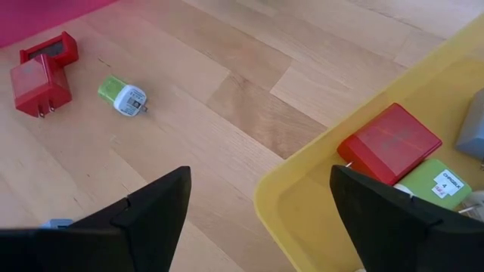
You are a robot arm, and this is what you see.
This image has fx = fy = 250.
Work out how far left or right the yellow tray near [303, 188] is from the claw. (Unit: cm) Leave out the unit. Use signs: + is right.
4.2

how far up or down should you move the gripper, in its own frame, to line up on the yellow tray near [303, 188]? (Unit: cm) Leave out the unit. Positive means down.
5.9

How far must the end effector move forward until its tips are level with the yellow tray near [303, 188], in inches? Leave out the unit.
3.3

